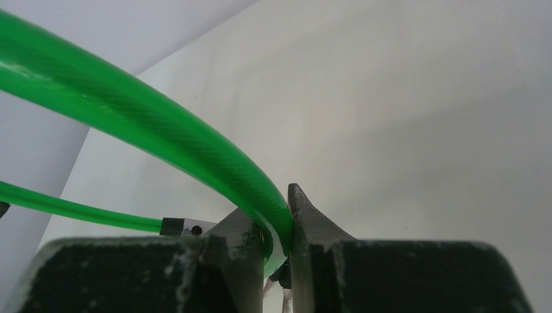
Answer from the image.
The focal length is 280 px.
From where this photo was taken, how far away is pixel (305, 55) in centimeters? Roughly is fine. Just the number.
38
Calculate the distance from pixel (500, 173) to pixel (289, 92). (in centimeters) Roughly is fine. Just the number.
24
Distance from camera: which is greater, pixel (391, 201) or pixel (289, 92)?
pixel (289, 92)
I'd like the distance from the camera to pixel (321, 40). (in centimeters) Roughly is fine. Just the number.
37
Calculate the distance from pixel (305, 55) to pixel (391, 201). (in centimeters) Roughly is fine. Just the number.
23
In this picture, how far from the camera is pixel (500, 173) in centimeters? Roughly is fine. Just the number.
20
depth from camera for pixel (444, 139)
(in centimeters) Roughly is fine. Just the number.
23
